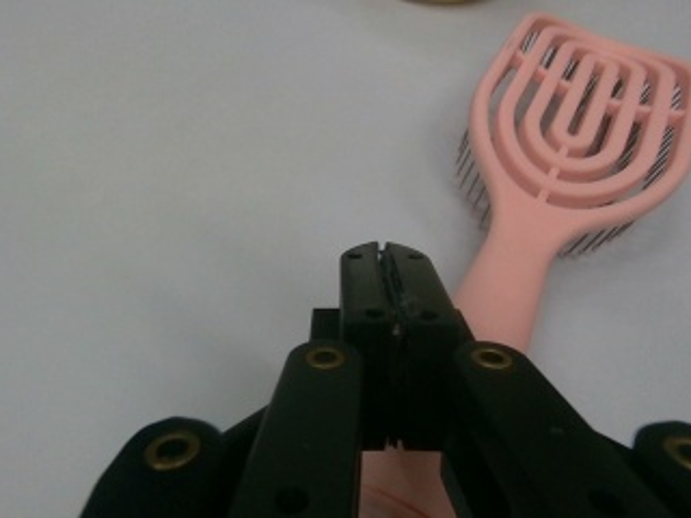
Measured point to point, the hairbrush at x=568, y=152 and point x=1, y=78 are 23.6 centimetres apart.
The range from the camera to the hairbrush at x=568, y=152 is 15.6 centimetres.
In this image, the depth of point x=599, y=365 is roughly 14.7 centimetres.
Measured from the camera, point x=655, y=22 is 26.8 centimetres away.
